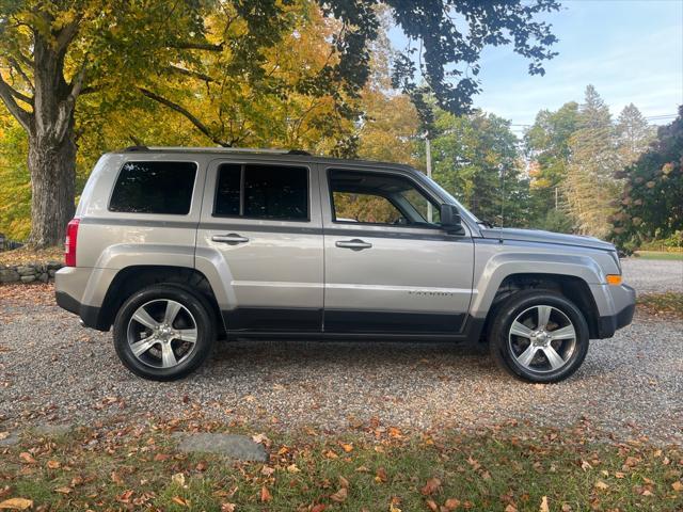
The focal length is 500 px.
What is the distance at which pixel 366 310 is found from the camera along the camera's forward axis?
437cm

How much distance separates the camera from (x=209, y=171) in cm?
443

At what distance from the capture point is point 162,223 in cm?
430

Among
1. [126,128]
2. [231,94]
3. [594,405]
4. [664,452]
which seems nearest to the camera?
[664,452]

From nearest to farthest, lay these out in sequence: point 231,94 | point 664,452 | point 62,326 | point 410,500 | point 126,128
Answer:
point 410,500
point 664,452
point 62,326
point 231,94
point 126,128

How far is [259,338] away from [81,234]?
5.76 feet

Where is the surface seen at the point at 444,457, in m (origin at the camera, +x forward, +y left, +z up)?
(3.11, -0.64, -1.25)

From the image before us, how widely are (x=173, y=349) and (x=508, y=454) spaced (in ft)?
9.34

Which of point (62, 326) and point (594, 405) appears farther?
point (62, 326)

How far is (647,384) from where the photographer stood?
4656mm

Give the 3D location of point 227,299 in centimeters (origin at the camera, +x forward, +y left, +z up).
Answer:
(431, 98, -37)

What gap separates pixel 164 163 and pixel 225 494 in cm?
292

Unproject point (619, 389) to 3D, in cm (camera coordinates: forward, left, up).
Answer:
(448, -250, -121)

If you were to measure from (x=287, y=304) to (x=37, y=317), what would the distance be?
16.0 feet

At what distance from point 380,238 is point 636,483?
2.50 m

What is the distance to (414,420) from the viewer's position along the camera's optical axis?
12.1 feet

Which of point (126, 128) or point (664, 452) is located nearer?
point (664, 452)

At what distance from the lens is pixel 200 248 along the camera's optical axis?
14.0ft

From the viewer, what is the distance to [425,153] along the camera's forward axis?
4203 cm

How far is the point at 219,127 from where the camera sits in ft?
45.6

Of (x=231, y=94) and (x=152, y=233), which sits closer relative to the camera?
(x=152, y=233)

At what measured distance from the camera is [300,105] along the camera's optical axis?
14969 millimetres

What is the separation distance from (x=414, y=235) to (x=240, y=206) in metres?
1.56
